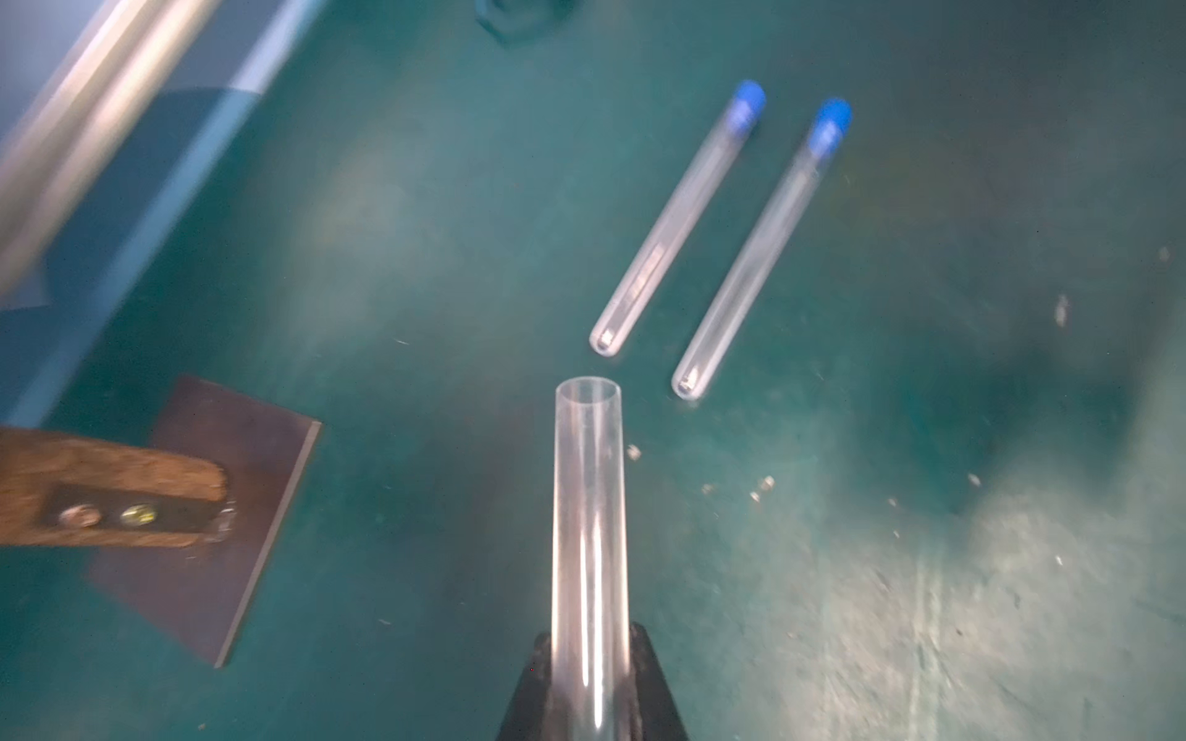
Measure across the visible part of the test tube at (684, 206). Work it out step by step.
Real size ≈ 16.0 cm
Endpoints: (597, 351), (758, 85)
Size in pixels = √((758 − 597)² + (351 − 85)²) = 311 px
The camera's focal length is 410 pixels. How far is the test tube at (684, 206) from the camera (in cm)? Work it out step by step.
Distance from the camera = focal length × real size / size in pixels = 410 × 16.0 / 311 = 21.1 cm
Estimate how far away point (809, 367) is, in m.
0.193
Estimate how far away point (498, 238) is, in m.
0.257
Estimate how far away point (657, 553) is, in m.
0.190
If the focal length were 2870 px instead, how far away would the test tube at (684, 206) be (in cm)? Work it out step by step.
Distance from the camera = focal length × real size / size in pixels = 2870 × 16.0 / 311 = 147.7 cm
